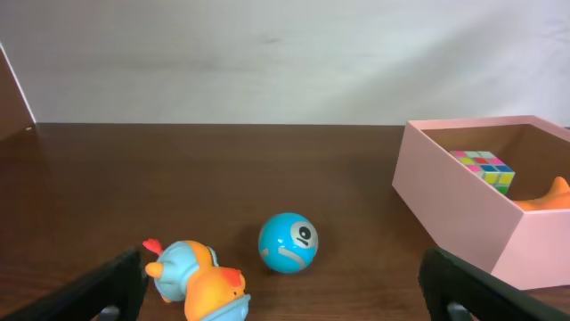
- If the camera panned left, would the orange toy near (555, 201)'s distance from the centre of the view grow?
[A] yes
[B] no
- [A]
- If you push the orange toy sideways from its left side, as seen from the camera, does it move away from the gripper or toward the gripper?
[A] toward the gripper
[B] away from the gripper
- [B]
- If a tool must reach the blue ball from the side not facing the multicoloured cube near (482, 161), is that right or left, from the camera's view?
[A] left
[B] right
- [A]
- With a dark bar growing down from the image's top, would the blue ball stay uncovered longer than the multicoloured cube near (482, 161)?
[A] no
[B] yes
- [B]
- If I crop a thin strip at a time from the right side, which of the multicoloured cube near (482, 161) or the blue ball stays in the picture longer?
[A] the blue ball
[B] the multicoloured cube
- [A]
- Treating the image as a 2D array with row 0 at the bottom, is the multicoloured cube near (482, 161) in a higher-numbered row than the blue ball?
[A] no
[B] yes
- [B]
